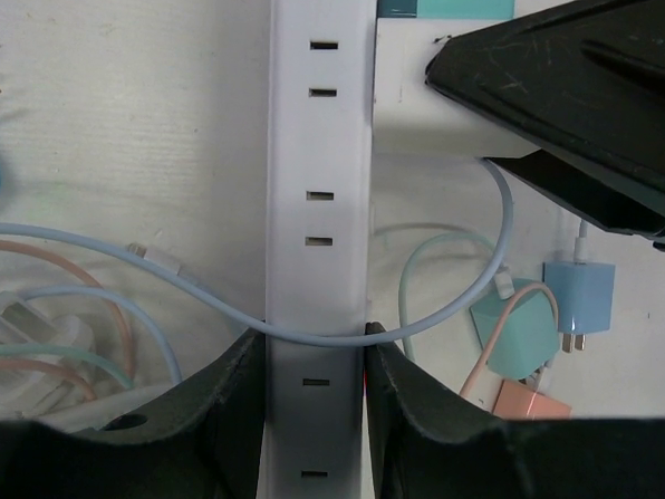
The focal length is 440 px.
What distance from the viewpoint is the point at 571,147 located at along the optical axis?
10.1 centimetres

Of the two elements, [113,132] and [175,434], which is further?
[113,132]

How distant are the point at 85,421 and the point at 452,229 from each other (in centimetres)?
19.0

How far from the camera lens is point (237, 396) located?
0.300 ft

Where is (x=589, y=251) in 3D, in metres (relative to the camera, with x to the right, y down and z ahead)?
(0.175, 0.002, 0.289)

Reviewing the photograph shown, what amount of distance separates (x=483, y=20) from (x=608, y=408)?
1.027ft

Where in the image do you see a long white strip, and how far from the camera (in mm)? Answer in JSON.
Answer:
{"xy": [319, 209], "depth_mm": 122}

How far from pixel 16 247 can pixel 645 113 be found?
194 millimetres

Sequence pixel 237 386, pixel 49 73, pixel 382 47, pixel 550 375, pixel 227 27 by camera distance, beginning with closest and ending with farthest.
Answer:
pixel 237 386, pixel 382 47, pixel 49 73, pixel 227 27, pixel 550 375

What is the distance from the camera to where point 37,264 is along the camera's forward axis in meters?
0.16

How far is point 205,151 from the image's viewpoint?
17.9 centimetres

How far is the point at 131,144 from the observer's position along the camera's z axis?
167 millimetres

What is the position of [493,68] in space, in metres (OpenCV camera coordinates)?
(0.040, -0.045, 0.108)

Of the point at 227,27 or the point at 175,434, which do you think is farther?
the point at 227,27

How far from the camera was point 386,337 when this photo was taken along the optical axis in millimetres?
123

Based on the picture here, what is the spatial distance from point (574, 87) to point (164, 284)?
0.15 meters

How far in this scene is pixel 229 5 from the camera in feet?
0.58

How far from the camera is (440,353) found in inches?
9.42
